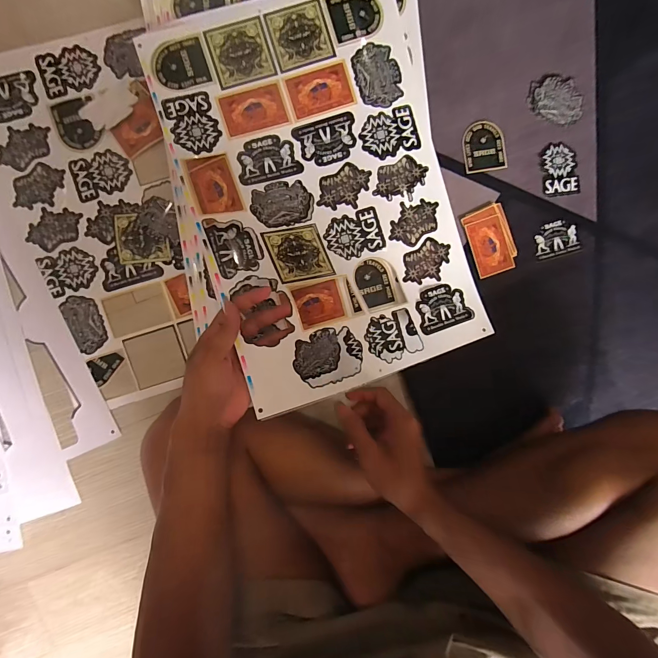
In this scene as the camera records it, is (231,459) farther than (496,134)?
No

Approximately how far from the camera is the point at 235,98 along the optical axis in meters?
0.411

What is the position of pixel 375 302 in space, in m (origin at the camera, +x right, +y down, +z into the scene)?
(0.061, -0.035, 0.446)

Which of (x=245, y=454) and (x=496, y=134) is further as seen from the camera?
(x=496, y=134)

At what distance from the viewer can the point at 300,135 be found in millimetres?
421

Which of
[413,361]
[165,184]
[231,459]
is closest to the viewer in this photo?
[231,459]

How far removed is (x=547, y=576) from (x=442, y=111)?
0.553m

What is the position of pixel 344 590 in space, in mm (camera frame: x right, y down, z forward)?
(17, 297, 390)

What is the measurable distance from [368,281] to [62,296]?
0.412 metres

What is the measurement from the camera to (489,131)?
479mm

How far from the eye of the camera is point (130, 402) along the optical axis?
46.6cm

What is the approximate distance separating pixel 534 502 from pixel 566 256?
0.339 metres

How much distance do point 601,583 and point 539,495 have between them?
0.321ft

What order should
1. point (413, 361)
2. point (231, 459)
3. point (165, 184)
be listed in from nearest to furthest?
point (231, 459) < point (413, 361) < point (165, 184)

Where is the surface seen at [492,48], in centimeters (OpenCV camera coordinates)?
(23.1, -39.8, 47.6)

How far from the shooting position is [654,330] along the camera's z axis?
0.513 meters

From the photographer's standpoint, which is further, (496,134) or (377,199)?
(496,134)

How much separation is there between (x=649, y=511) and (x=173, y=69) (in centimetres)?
73.3

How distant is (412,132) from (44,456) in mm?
657

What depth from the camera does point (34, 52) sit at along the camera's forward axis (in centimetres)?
41.9

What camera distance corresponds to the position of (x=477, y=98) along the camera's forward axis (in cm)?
47.6

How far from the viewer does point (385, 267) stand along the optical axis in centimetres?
44.2

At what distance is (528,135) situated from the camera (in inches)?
19.00
